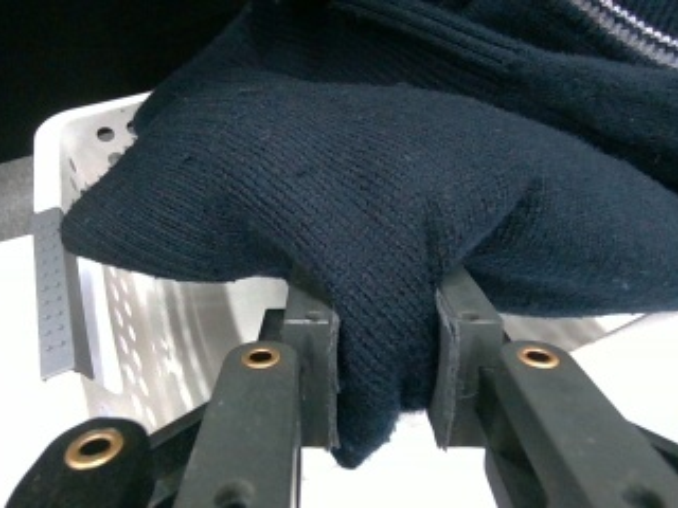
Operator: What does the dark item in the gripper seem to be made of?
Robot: It seems to be made of ribbed knit fabric.
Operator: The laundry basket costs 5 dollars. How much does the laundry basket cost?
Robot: 5 dollars
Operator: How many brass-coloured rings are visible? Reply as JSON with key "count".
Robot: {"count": 3}
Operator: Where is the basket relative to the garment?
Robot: Underneath the garment
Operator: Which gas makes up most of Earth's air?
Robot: Nitrogen makes up most of Earth's air.
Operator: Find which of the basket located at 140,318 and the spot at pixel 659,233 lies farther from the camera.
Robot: The basket located at 140,318 is farther.
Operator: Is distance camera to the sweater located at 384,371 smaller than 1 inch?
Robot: No.
